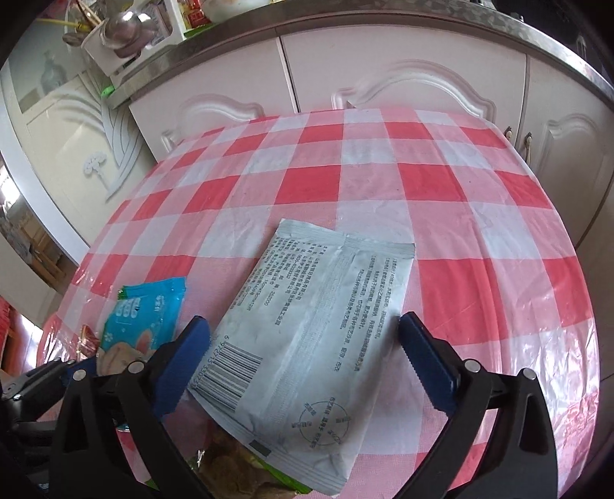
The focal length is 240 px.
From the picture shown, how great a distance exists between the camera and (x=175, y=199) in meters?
0.257

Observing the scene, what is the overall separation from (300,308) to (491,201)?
0.180 metres

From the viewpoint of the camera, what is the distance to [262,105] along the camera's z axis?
35.6cm

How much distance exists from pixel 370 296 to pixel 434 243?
2.41 inches

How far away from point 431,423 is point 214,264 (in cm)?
17.6

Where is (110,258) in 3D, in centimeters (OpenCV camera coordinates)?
(-24.3, 0.9, 22.1)

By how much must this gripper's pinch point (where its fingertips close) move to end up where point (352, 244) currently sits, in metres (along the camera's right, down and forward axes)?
(0.031, -0.040, 0.023)

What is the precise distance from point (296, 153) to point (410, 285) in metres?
0.196

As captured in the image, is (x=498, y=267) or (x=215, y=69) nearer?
(x=498, y=267)

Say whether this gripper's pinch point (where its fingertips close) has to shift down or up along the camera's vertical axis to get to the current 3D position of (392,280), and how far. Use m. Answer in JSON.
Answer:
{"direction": "up", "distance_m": 0.019}

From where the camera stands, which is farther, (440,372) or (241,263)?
(241,263)

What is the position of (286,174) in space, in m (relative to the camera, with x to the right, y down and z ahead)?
(-0.018, -0.076, 0.227)

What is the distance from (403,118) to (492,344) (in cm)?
30.0

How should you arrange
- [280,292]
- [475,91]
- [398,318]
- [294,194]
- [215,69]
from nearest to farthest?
1. [398,318]
2. [280,292]
3. [294,194]
4. [475,91]
5. [215,69]

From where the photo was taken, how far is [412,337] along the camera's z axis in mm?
93

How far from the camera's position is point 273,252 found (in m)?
0.158

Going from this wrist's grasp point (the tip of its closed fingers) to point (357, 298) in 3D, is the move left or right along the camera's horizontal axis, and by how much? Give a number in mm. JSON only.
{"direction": "right", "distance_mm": 28}

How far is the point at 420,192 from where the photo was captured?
173 mm

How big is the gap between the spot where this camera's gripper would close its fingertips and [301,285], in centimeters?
1.8

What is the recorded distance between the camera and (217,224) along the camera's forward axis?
0.662ft

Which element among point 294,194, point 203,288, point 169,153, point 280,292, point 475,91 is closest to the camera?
point 280,292

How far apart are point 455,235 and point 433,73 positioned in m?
0.292

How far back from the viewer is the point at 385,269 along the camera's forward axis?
0.134 metres

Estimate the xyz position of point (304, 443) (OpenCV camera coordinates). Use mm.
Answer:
(0, 88, 80)

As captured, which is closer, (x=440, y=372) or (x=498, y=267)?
(x=440, y=372)

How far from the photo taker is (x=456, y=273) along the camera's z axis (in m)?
0.124

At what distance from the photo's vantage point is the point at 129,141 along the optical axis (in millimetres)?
462
